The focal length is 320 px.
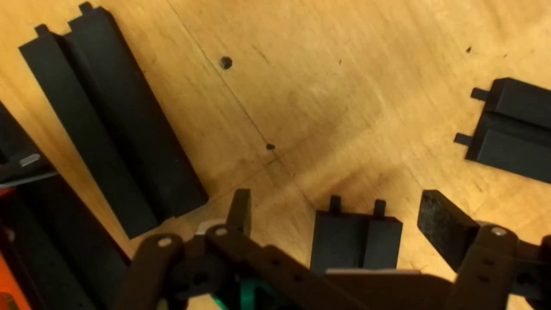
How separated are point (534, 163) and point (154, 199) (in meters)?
0.285

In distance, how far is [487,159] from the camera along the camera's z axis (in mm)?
234

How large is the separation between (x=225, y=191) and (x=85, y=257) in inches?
8.05

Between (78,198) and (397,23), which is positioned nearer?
(397,23)

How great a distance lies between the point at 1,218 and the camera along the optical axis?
0.315m

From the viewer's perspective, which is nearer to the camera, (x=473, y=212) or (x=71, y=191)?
(x=473, y=212)

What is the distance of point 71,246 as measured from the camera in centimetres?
33.4

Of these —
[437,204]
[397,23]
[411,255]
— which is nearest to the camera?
[437,204]

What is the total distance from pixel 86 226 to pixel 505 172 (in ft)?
1.286

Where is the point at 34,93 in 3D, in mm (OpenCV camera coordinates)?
(-178, -47, 231)

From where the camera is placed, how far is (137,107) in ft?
0.726

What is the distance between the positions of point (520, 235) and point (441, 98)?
0.130 meters

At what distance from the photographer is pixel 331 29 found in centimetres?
23.0

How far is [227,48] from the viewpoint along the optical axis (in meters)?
0.230

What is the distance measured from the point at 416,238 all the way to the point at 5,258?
371mm

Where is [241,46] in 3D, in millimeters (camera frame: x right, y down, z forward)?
(-26, -80, 230)

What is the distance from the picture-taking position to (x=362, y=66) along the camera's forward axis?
9.21 inches

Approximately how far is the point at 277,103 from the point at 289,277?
167 mm

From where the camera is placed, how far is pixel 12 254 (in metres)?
0.306

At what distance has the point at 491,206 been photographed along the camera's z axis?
0.250m

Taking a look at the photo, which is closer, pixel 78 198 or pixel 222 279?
pixel 222 279

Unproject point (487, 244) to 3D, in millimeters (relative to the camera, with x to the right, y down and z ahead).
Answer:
(71, 29, 106)

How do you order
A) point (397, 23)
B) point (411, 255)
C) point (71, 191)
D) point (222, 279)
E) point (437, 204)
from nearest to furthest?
point (222, 279)
point (437, 204)
point (397, 23)
point (411, 255)
point (71, 191)
